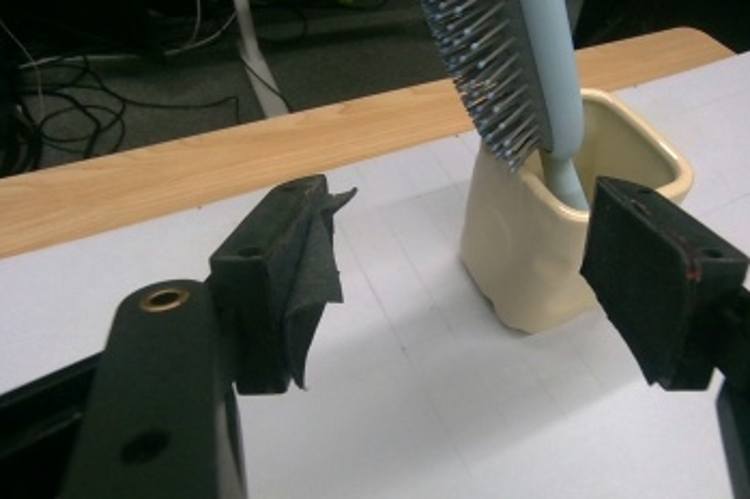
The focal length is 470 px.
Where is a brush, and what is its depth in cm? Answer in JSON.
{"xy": [497, 22], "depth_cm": 16.5}
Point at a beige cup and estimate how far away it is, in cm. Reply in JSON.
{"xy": [523, 233], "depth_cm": 21.5}
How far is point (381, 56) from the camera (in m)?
1.667
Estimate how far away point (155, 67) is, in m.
1.491
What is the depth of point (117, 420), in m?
0.052
